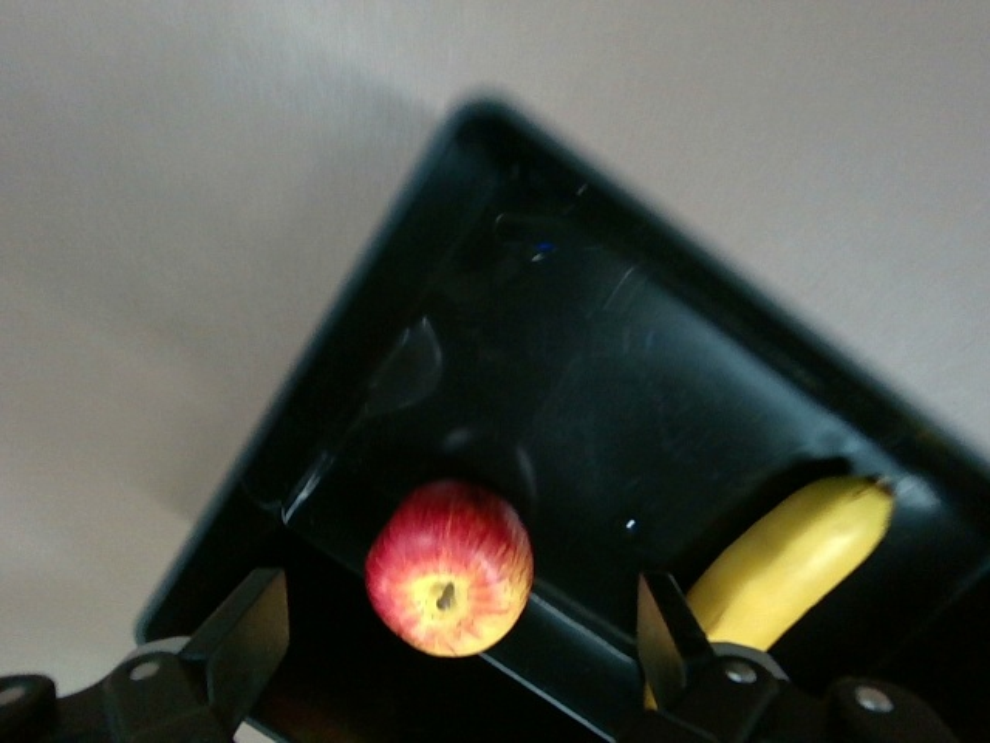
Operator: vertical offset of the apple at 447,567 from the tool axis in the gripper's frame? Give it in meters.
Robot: 0.022 m down
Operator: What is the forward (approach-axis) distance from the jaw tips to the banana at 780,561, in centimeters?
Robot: 9.6 cm
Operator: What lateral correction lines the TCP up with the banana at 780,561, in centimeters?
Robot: 13.3 cm to the right
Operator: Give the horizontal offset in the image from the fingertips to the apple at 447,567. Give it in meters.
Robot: 0.011 m to the left
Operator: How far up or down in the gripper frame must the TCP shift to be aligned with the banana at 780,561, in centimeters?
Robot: 2.7 cm down
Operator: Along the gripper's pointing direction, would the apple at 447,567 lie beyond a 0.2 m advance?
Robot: No
